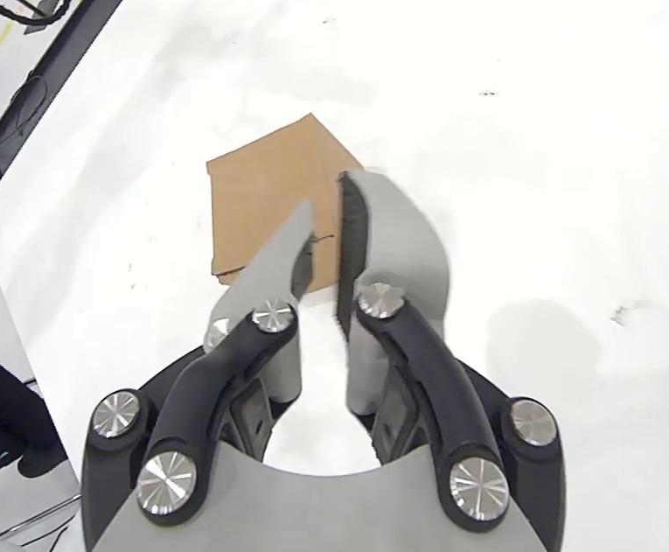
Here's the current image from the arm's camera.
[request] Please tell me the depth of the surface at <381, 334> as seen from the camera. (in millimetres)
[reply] In this image, the depth of the surface at <381, 334> is roughly 83mm.
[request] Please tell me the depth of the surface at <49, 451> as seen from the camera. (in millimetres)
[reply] In this image, the depth of the surface at <49, 451> is roughly 1169mm.
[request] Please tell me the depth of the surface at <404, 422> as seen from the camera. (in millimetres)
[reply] In this image, the depth of the surface at <404, 422> is roughly 81mm.
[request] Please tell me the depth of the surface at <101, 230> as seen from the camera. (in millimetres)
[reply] In this image, the depth of the surface at <101, 230> is roughly 452mm.
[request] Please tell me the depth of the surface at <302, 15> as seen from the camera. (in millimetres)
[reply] In this image, the depth of the surface at <302, 15> is roughly 372mm.
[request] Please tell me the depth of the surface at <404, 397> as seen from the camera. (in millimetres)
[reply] In this image, the depth of the surface at <404, 397> is roughly 80mm.
